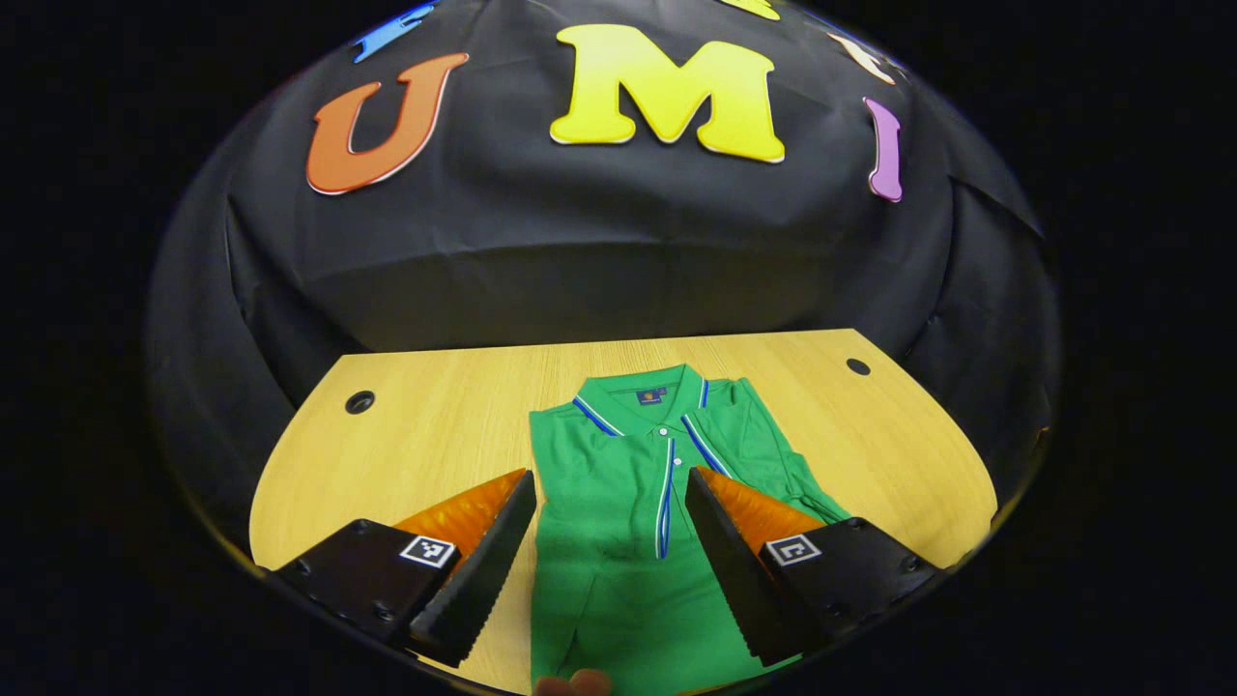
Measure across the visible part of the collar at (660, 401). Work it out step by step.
Real size ≈ 14.4 cm
Opposite edges: (585, 413), (706, 395)
Apparent size = √((706 − 585)² + (413 − 395)²) = 122 px
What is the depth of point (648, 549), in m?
0.19
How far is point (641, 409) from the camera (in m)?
0.35
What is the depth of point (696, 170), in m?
0.34
